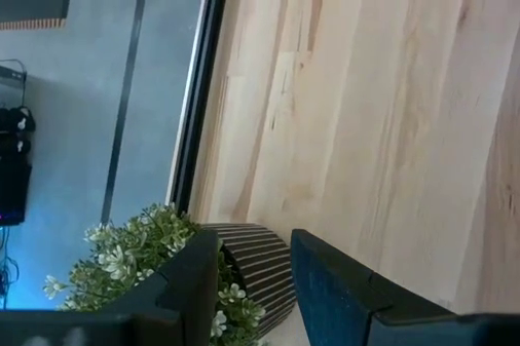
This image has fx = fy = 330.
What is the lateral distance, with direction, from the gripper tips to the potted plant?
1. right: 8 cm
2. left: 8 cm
2
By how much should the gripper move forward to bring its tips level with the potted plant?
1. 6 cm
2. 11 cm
2
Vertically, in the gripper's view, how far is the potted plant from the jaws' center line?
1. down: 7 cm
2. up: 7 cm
1
